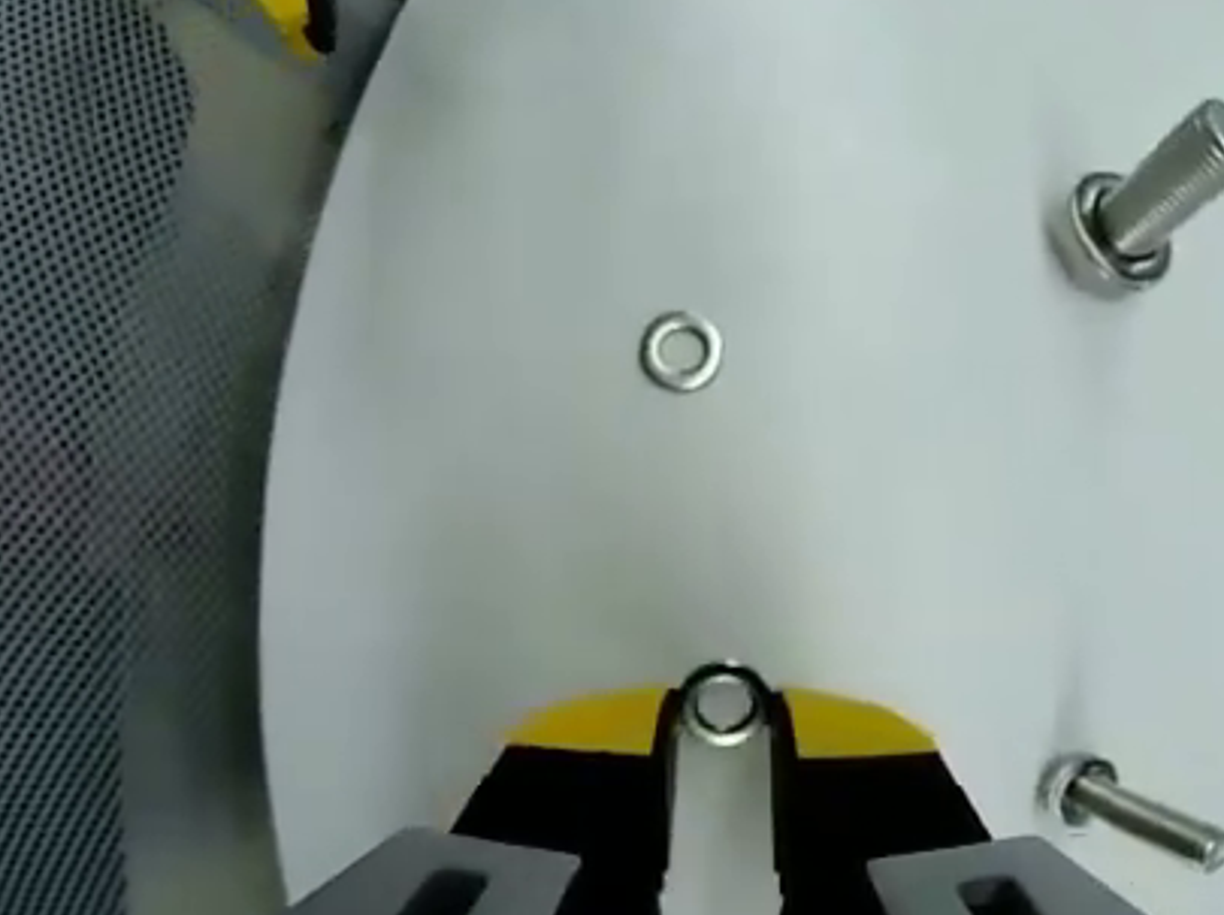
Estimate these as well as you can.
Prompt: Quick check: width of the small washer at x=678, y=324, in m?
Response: 0.02 m

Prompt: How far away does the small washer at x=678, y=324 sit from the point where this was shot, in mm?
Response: 149 mm

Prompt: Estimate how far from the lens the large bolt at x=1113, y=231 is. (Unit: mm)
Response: 135 mm

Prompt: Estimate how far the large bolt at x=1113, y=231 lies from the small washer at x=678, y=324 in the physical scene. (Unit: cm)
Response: 12 cm

